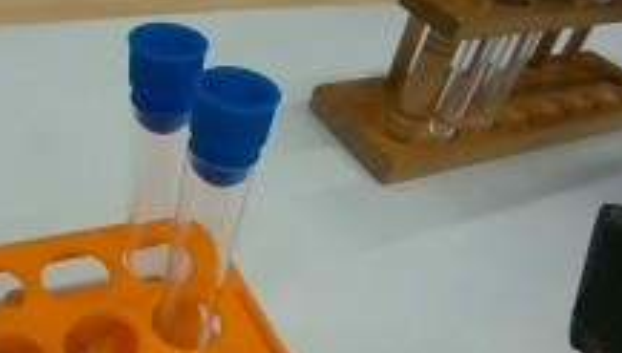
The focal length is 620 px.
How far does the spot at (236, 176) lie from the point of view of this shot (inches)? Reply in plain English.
The spot at (236, 176) lies at roughly 4.9 inches from the camera.
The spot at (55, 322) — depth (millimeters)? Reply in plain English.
From the lens, the spot at (55, 322) is about 143 millimeters away.
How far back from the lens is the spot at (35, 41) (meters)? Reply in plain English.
The spot at (35, 41) has a depth from the camera of 0.329 meters.
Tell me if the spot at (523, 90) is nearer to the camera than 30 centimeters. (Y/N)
N.
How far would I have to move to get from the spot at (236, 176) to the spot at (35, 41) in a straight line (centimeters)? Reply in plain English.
Measured point to point, the spot at (236, 176) and the spot at (35, 41) are 25.7 centimeters apart.
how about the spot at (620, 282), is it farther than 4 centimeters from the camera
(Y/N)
Y.
